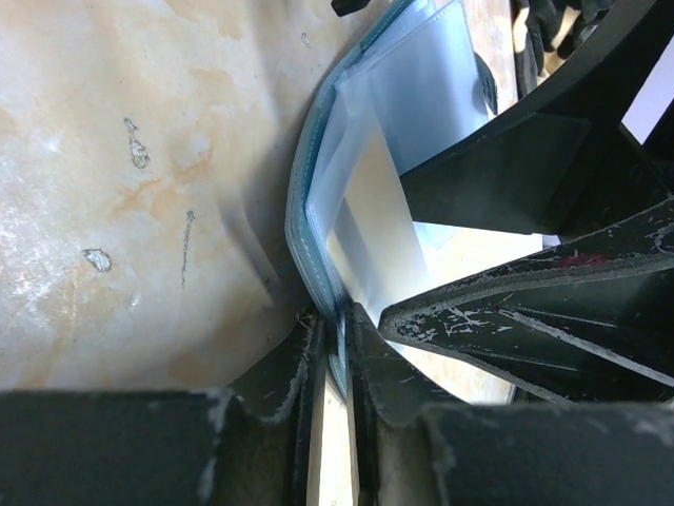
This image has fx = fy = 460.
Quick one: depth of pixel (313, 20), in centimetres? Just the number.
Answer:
15.4
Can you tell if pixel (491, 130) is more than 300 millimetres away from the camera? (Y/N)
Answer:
N.
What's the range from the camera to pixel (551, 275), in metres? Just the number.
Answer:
0.113
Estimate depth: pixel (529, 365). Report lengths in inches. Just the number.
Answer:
5.4
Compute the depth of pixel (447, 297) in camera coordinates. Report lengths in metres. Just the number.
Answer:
0.125
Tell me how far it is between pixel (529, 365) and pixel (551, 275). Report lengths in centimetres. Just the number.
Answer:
3.7
